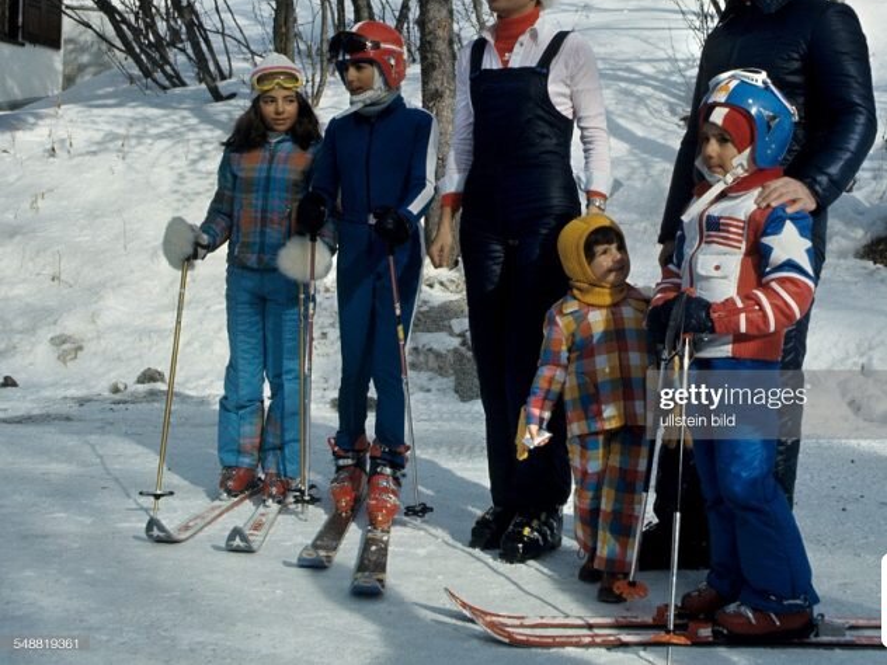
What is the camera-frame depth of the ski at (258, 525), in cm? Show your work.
Edge pixels: (269, 498), (238, 552)
Actual span parallel to the image plane ≈ 21.2 cm
Span in the image = √((269 - 238)² + (552 - 498)²) = 62 px
Focal length ≈ 1360 px
Depth = focal length · actual span / span in the image = 1360 · 21.2 / 62 = 465.0 cm
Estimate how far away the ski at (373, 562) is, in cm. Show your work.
Edge pixels: (377, 528), (366, 598)
Actual span parallel to the image plane ≈ 21.8 cm
Span in the image = √((377 - 366)² + (598 - 528)²) = 71 px
Depth = focal length · actual span / span in the image = 1360 · 21.8 / 71 = 417.6 cm
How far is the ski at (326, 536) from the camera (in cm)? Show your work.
Edge pixels: (339, 511), (310, 568)
Actual span parallel to the image plane ≈ 21.3 cm
Span in the image = √((339 - 310)² + (568 - 511)²) = 64 px
Depth = focal length · actual span / span in the image = 1360 · 21.3 / 64 = 452.6 cm
